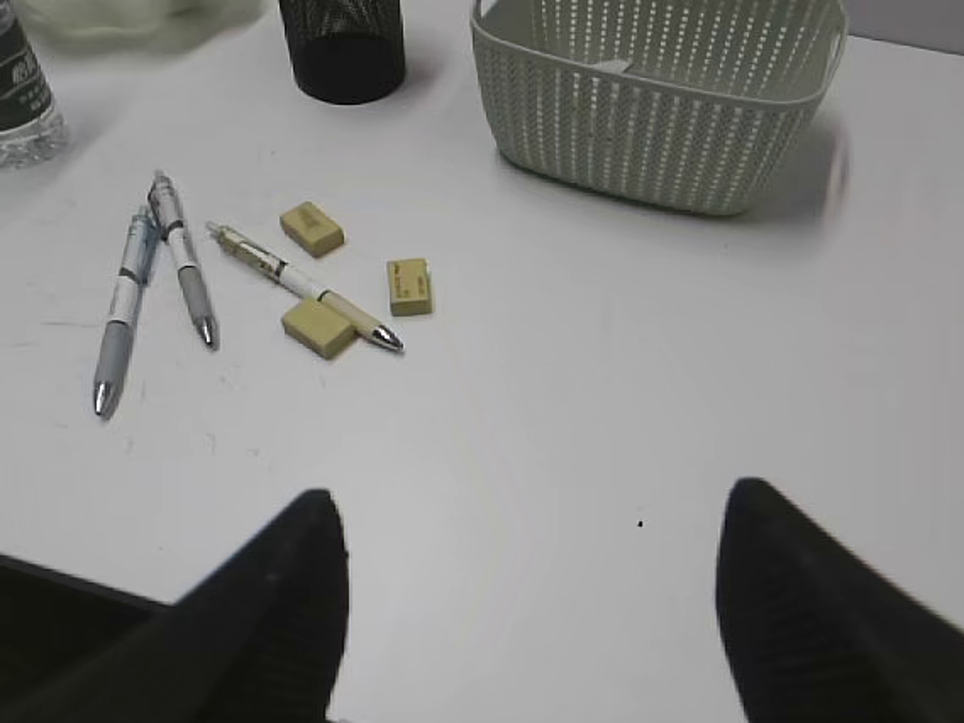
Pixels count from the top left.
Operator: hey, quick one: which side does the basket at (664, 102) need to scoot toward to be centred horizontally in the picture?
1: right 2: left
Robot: 2
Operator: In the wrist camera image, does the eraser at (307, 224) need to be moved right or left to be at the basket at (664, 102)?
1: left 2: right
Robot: 2
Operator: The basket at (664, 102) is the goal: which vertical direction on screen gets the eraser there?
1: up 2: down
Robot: 1
